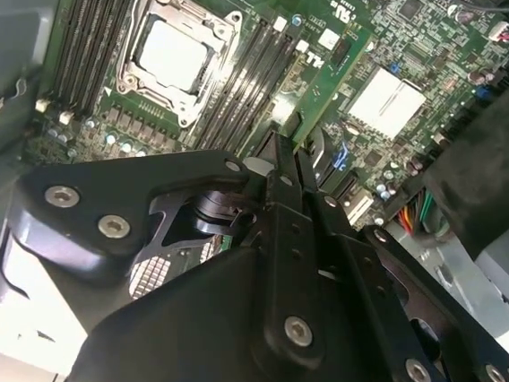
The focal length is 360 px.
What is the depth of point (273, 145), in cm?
15.7
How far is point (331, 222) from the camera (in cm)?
11.8
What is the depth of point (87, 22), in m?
0.26
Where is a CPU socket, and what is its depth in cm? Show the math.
Location: (178, 48)
Edge pixels: (131, 23), (226, 76)
Size in pixels = sqrt((226 - 131)^2 + (76 - 23)^2) = 109 px
Real size: about 7.9 cm
Depth = focal length * real size / size in pixels = 360 * 7.9 / 109 = 26.1 cm
